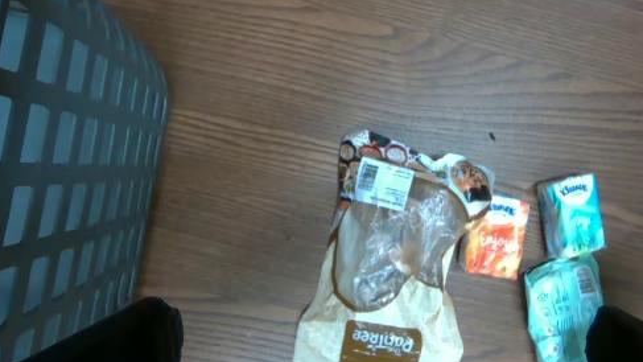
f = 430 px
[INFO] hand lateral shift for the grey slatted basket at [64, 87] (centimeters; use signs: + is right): -15.4
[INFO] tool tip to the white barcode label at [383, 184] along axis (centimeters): 26.4
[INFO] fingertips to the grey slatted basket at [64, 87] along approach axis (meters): 0.133
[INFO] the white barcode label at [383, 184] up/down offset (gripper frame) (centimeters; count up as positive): -10.3
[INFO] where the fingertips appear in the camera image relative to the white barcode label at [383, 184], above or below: below
